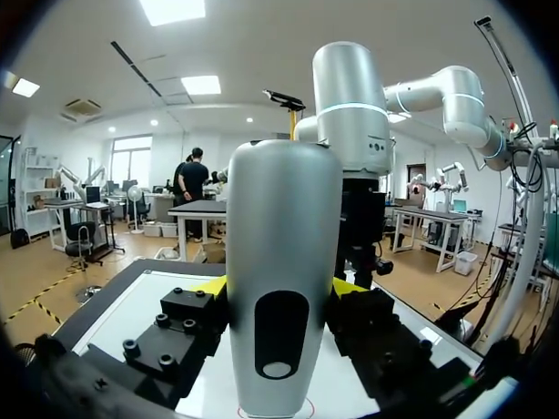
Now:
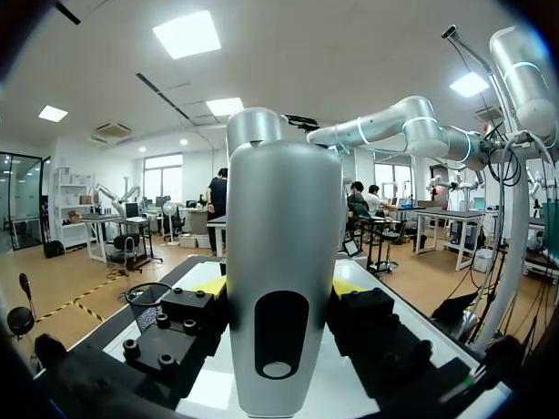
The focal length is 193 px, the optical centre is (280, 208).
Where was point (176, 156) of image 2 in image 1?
[146, 137]
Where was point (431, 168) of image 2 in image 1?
[409, 166]
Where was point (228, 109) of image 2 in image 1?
[204, 88]
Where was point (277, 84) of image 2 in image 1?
[260, 63]
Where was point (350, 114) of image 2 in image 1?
hidden
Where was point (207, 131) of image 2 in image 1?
[179, 111]
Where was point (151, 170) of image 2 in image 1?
[120, 152]
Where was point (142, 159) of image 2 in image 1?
[111, 141]
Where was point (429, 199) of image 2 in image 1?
[404, 197]
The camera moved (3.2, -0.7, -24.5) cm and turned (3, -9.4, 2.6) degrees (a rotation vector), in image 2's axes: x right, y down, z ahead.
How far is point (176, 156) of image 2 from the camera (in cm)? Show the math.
Match in image 1: (146, 137)
Lens distortion: too large to triangulate
Estimated depth ≈ 526.2 cm
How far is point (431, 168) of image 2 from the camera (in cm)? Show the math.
Match in image 1: (409, 166)
Lens distortion: too large to triangulate
Estimated depth ≈ 472.1 cm
